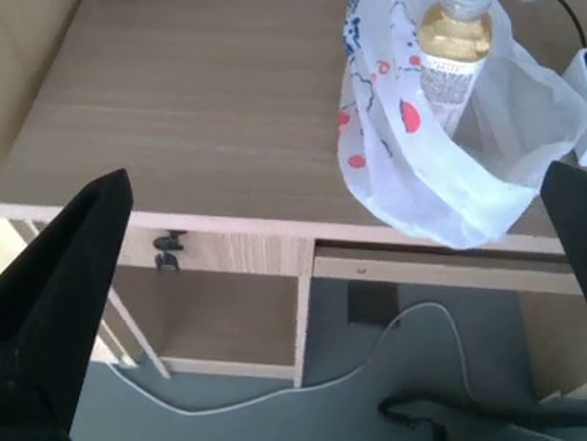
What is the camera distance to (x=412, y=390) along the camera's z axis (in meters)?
1.066

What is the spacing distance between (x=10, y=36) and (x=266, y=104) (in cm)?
26.7

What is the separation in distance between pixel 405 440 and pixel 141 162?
770 millimetres

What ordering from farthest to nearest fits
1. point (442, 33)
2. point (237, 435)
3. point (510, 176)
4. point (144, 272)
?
point (237, 435)
point (144, 272)
point (510, 176)
point (442, 33)

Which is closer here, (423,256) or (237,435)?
(423,256)

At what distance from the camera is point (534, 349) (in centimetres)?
108.1

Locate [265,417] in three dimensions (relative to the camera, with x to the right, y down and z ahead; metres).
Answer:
(-0.056, 0.375, 1.033)

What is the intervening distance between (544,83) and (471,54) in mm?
137

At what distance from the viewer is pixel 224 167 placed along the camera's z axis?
1.677 feet

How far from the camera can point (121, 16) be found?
632 mm

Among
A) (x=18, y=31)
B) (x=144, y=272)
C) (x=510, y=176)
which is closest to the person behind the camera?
(x=510, y=176)

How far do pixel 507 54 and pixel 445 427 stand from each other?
0.739m

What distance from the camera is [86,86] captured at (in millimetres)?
566

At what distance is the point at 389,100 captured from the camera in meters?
0.446

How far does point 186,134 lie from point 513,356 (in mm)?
875

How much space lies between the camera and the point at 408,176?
1.478ft

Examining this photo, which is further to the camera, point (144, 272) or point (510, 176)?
point (144, 272)

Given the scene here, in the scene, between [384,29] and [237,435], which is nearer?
[384,29]

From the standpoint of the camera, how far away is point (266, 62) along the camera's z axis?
595 millimetres

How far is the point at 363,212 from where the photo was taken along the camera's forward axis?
487 mm

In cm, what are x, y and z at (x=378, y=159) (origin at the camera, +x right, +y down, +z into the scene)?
(7.1, -5.2, 46.1)

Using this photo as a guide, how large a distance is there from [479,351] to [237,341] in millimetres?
498

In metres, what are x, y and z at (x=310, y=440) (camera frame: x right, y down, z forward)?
(0.029, 0.409, 1.012)
